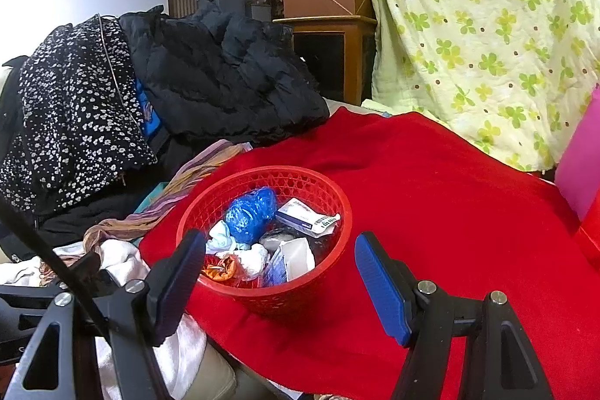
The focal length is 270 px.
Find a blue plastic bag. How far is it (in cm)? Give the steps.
Pixel: (248, 216)
Edges: (234, 238), (267, 187)
Size in pixels = sqrt((267 - 234)^2 + (238 - 187)^2) = 61 px
True size ≈ 9.6 cm
Depth = focal length * true size / size in pixels = 270 * 9.6 / 61 = 42.5 cm
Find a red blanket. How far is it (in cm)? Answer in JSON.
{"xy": [477, 226], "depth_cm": 44.3}
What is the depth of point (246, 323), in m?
0.352
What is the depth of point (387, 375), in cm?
23.4
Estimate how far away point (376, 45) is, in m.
1.152
